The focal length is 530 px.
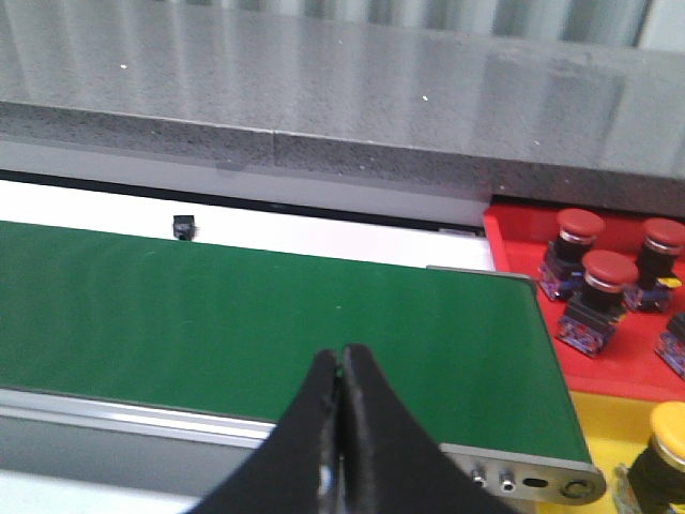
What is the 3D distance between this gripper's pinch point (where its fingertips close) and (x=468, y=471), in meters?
0.169

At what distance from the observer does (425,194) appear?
53.7 centimetres

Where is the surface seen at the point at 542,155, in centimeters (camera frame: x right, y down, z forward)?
(19.3, -8.4, 50.4)

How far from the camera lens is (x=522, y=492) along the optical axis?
0.259 metres

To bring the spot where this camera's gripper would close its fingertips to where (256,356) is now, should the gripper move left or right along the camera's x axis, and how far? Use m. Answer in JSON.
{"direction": "left", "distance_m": 0.050}

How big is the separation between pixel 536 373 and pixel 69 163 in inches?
20.67

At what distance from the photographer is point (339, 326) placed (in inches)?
12.75

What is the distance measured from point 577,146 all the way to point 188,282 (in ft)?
1.313

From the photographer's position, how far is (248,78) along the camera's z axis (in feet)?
2.145

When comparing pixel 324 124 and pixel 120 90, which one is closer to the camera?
pixel 324 124

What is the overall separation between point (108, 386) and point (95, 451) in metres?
0.041

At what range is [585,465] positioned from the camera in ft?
0.824

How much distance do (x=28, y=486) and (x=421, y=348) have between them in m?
0.236

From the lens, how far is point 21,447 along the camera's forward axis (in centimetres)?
29.1

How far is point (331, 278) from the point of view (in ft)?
1.189

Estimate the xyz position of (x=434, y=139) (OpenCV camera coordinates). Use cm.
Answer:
(9.4, -10.3, 52.1)

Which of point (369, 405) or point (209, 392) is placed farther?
point (209, 392)

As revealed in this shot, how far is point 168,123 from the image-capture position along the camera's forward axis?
52.6cm

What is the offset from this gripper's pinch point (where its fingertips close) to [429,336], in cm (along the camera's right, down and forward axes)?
(5.2, 2.4, 20.4)

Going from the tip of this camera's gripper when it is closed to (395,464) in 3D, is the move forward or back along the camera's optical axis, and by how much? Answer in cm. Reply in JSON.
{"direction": "back", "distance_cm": 4.6}

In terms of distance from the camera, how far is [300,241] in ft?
1.734

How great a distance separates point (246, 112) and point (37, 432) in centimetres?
36.6

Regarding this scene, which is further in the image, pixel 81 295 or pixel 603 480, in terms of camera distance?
pixel 81 295

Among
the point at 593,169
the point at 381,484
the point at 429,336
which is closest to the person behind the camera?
the point at 381,484

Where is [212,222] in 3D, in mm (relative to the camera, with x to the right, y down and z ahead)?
(-132, -23, 550)

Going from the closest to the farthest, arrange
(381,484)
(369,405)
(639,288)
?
(381,484) → (369,405) → (639,288)

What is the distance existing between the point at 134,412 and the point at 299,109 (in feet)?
1.272
